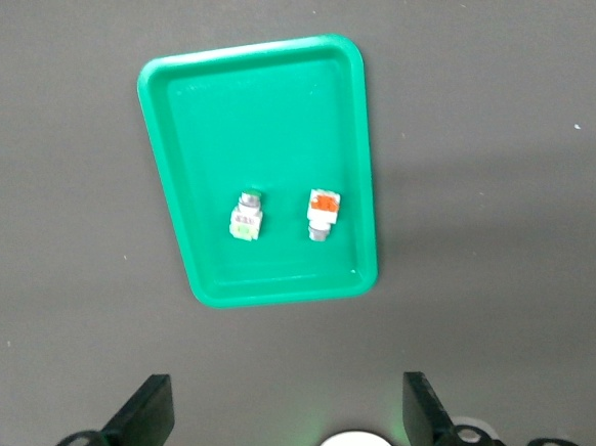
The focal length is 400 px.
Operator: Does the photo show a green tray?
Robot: Yes
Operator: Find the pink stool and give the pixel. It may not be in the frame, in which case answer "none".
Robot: none
